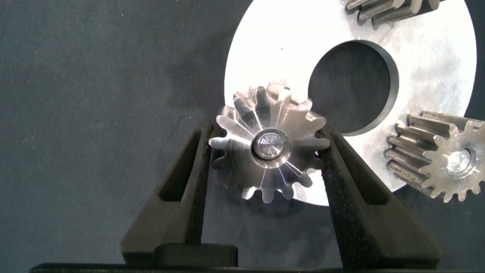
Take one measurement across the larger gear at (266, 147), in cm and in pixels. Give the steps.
True size ≈ 4.9 cm
Edges: (250, 197), (287, 89)
Size in pixels = √((287 - 250)² + (197 - 89)²) = 114 px
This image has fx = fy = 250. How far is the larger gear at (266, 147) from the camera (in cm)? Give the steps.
Distance from the camera = focal length × true size / size in pixels = 250 × 4.9 / 114 = 10.7 cm
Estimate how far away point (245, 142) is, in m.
0.101
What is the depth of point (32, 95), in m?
0.126
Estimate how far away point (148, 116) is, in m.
0.134
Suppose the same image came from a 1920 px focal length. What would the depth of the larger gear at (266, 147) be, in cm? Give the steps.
Distance from the camera = focal length × true size / size in pixels = 1920 × 4.9 / 114 = 82.5 cm
